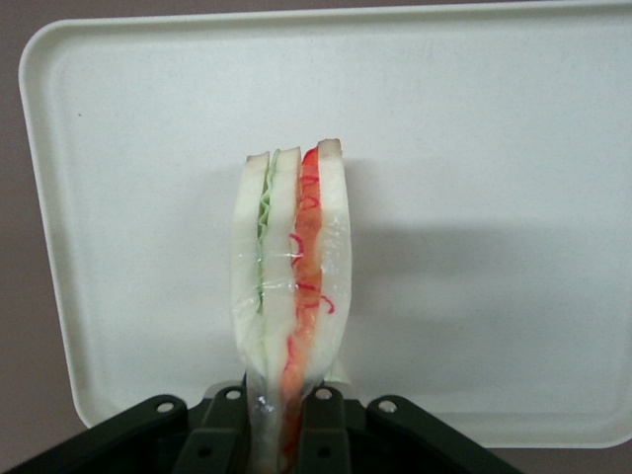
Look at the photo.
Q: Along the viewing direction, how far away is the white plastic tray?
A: Around 224 mm.
